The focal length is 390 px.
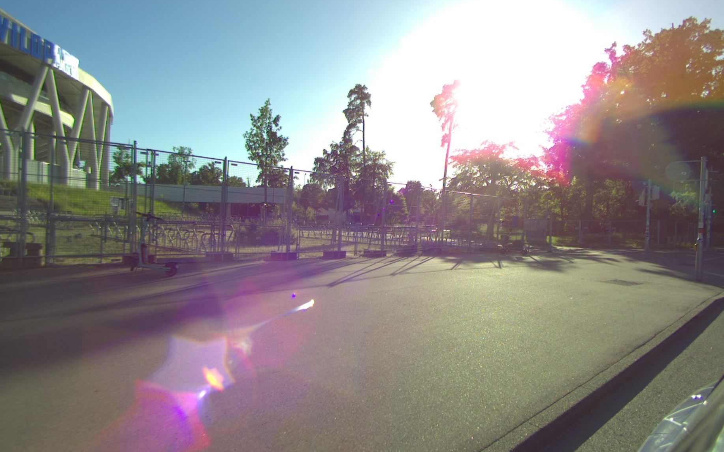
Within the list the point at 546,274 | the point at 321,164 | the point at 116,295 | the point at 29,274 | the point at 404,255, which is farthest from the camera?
the point at 321,164

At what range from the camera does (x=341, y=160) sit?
72.5m

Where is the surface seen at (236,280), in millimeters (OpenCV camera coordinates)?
(-2418, 1014, 7547)

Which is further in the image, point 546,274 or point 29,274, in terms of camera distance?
point 546,274

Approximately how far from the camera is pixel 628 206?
176ft

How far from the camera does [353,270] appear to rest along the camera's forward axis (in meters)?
9.43

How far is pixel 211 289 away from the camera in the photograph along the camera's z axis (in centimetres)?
658

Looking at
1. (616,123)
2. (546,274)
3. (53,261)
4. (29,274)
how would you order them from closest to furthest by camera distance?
(29,274), (53,261), (546,274), (616,123)

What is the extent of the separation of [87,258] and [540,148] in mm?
43558

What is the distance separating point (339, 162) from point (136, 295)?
6464 cm

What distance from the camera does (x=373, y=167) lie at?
206 feet

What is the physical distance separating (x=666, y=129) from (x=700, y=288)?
77.4 ft

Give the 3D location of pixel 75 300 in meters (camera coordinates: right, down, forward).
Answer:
(-4.00, 1.00, 5.48)

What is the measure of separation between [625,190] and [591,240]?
29.7 metres

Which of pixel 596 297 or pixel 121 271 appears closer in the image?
pixel 596 297

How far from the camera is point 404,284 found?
25.3ft

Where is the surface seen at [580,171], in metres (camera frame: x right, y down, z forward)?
(21.54, -5.19, 38.69)

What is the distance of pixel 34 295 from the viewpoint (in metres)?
5.70

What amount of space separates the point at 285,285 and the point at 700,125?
33.5 meters

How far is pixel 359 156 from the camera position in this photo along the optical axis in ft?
211

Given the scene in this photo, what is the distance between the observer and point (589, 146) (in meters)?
32.2

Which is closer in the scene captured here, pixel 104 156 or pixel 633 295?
pixel 633 295

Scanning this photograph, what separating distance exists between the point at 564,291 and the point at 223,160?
8.78 meters
